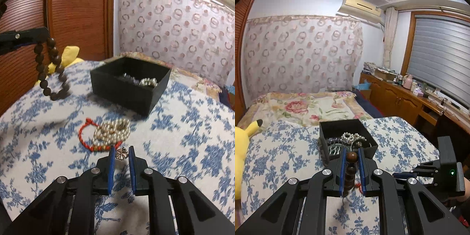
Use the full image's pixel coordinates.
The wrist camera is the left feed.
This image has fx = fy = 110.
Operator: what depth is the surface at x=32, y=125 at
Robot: It's 18.2 centimeters away.
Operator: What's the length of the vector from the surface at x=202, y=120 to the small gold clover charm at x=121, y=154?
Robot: About 18.1 centimeters.
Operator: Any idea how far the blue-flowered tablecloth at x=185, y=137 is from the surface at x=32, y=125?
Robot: Approximately 29.1 centimeters.
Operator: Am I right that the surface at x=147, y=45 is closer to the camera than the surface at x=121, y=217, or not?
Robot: No
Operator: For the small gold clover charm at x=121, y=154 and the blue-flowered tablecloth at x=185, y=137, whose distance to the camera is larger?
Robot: It's the blue-flowered tablecloth.
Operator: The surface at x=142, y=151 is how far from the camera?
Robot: Roughly 14.5 centimeters from the viewpoint.
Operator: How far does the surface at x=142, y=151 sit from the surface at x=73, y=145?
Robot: Estimated: 10.1 centimeters.
